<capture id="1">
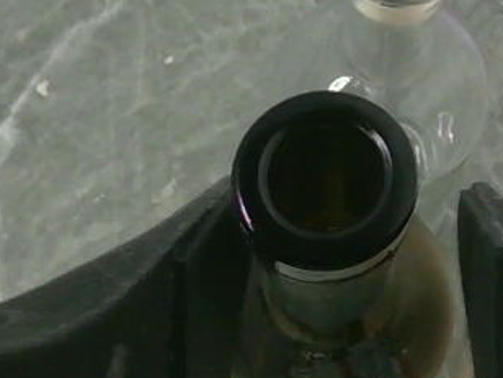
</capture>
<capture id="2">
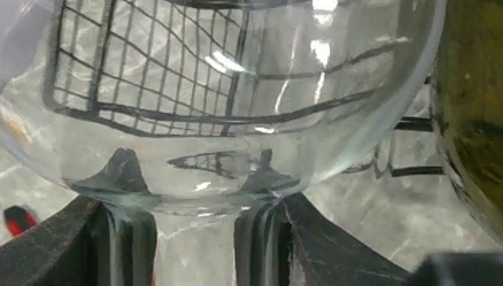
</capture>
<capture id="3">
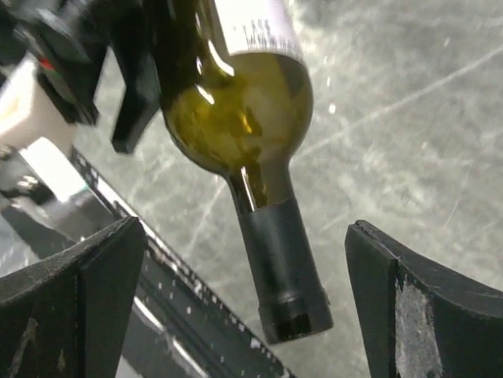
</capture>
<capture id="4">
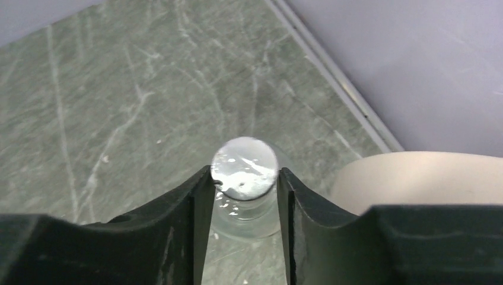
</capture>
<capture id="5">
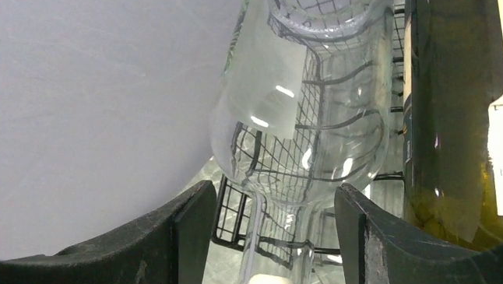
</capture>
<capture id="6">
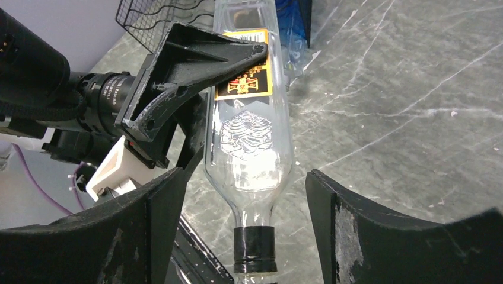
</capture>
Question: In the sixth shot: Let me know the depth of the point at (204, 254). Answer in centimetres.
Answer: 46.5

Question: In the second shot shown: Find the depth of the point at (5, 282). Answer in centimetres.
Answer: 7.6

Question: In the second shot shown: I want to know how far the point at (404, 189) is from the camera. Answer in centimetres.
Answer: 26.3

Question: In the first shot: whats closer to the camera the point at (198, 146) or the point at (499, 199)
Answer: point at (499, 199)

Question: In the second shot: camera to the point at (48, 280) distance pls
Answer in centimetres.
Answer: 7.7

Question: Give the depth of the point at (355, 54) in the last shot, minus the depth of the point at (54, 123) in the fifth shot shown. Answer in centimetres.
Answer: 17.5

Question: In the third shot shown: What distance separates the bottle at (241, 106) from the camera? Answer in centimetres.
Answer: 18.3

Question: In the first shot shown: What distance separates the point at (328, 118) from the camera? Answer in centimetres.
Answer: 11.5

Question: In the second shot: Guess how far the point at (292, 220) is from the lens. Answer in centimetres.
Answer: 10.5

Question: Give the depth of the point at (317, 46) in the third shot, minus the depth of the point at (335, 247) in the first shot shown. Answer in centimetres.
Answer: 33.8

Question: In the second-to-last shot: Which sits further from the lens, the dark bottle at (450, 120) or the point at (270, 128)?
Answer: point at (270, 128)

